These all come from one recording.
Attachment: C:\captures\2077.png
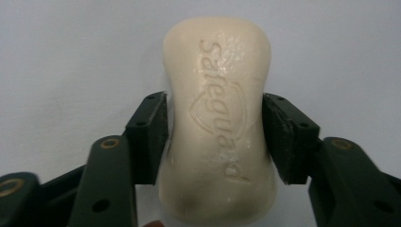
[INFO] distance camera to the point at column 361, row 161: 6 cm
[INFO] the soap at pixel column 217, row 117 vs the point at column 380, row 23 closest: the soap at pixel column 217, row 117
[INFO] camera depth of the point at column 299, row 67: 12 cm
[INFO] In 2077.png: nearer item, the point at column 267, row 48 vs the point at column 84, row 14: the point at column 267, row 48
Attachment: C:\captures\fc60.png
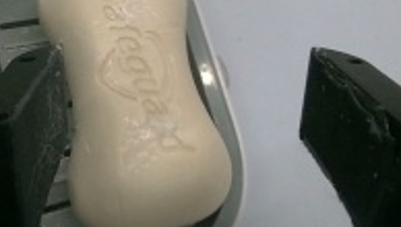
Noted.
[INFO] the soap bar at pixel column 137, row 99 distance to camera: 13 cm
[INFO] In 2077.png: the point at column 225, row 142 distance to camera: 8 cm
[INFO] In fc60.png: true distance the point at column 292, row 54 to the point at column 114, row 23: 10 cm
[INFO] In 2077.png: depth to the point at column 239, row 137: 8 cm
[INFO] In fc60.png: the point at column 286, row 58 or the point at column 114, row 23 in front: the point at column 114, row 23
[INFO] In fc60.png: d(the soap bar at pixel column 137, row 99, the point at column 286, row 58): 10 cm
